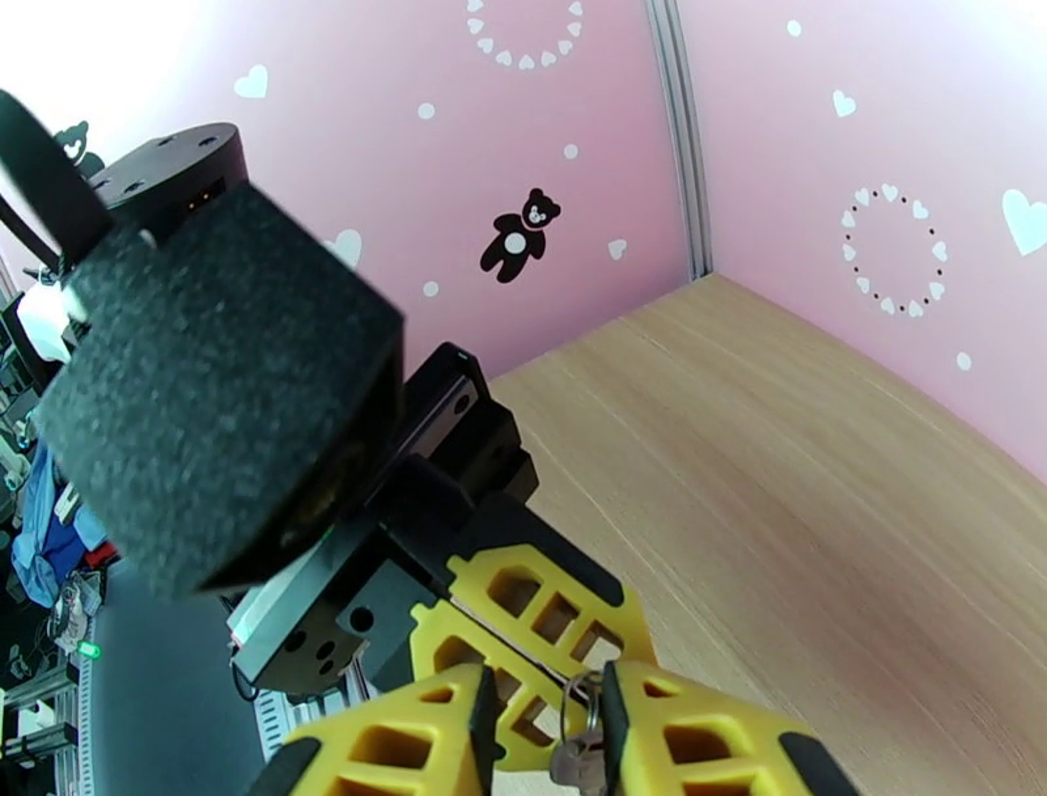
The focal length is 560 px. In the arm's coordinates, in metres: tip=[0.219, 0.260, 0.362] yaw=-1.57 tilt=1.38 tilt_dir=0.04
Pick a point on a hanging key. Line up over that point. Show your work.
Hanging key: at (572, 759)
Going straight down, the gripper lands at: (578, 729)
Error right in the image ≈ -0.003 m
Error up in the image ≈ -0.007 m
Image right, in the arm's axes = (cos(yaw), sin(yaw)) = (cos(-1.57), sin(-1.57)) = (0.001, -1.000)
Image up, in the arm's axes = (-sin(yaw), cos(yaw)) = (1.000, 0.001)
Move = error right * image right + error up * image up = -0.003 * (0.001, -1.000) + (-0.007) * (1.000, 0.001) = (-0.007, 0.003) m
Target = tip + move = (0.219, 0.260) + (-0.007, 0.003) = (0.212, 0.263) m
Length of the move = sqrt((-0.007)^2 + 0.003^2) = 0.008 m
Lined up already (within 0.02 m)? 0.008 < 0.02, so yes
